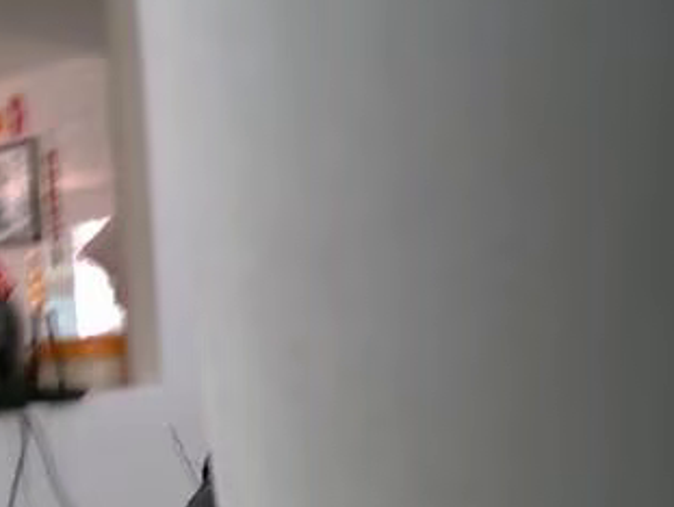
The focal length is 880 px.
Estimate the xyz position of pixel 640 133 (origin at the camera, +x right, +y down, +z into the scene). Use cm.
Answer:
(1.5, -0.6, 4.4)

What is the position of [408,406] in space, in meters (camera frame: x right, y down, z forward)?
(0.004, 0.009, 0.050)

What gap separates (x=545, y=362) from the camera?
47 millimetres

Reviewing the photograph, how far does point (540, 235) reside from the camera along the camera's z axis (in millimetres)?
45

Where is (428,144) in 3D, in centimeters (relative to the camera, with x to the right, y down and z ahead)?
(0.5, -0.6, 4.6)

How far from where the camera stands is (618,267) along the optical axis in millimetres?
45

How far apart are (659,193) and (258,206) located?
22 mm

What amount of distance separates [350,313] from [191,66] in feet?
0.057

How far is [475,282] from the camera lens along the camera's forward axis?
0.047m

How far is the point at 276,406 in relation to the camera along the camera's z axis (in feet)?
0.179

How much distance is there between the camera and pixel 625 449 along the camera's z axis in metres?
0.047

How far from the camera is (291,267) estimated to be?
0.051m

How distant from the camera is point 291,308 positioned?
0.170 feet

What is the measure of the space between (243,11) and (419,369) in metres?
0.022

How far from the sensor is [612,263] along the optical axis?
45 mm
